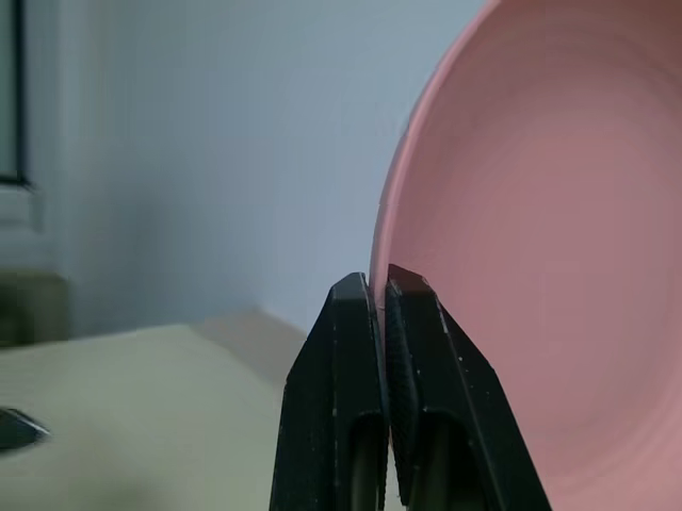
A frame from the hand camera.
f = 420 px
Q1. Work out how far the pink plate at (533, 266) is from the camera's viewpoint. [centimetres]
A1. 12.8 cm

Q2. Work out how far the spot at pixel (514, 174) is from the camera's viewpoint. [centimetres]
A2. 12.2 cm

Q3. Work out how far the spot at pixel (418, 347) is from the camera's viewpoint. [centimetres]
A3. 6.8 cm

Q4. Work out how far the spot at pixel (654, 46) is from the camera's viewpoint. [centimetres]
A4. 13.4 cm

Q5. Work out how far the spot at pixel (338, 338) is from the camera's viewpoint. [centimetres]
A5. 6.9 cm

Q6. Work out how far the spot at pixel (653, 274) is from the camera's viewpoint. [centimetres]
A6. 14.9 cm

